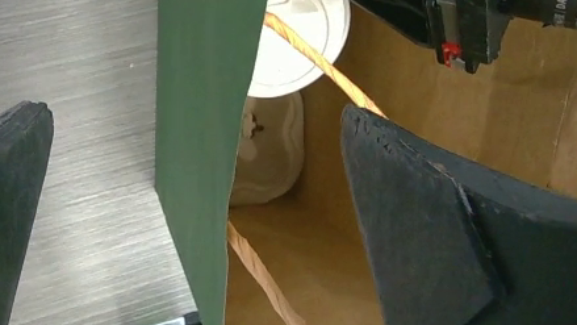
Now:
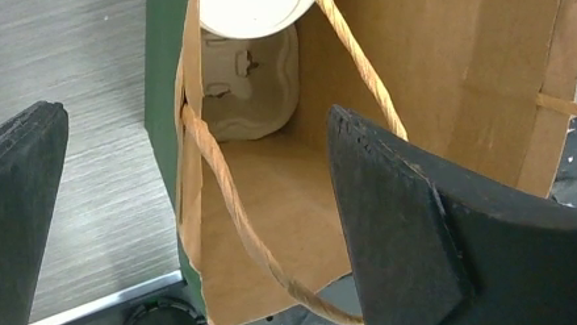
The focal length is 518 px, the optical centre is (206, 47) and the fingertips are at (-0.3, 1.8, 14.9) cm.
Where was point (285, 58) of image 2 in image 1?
[291, 124]
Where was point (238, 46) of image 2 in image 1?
[245, 106]
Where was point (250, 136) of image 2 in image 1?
[257, 200]
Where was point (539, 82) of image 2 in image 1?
[546, 177]
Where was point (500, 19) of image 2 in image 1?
[510, 110]
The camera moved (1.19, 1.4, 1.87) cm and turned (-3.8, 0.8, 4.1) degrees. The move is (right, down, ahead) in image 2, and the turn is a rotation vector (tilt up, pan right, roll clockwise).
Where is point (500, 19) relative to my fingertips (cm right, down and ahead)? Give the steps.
Match in image 1: (510, 110)
Lens distortion: small
Without the rotation = (510, 110) rotated by (3.8, -0.8, -4.1) degrees = (501, 54)
Disparity in y = 54 − 19 = 35 px
Pixels from centre = 54 − 47 = 7 px
Depth = (focal length × move down − pixels from centre × move ahead) / disparity = (518 × 1.4 − 7 × 1.87) / 35 = (725.2 − 13.09) / 35 = 712.11 / 35 = 20.3 cm
Right of the camera = (x − centre x) × depth / focal length = (500 − 206) × 20.3 / 518 = 11.5 cm
Down from the camera = (y − centre y) × depth / focal length = (19 − 47) × 20.3 / 518 = -1.1 cm
Offset = (right, down, depth) − fingertips = (11.5, -1.1, 20.3) − (-0.3, 1.8, 14.9) = (11.8, -2.9, 5.4) cm
Between the fingers? no
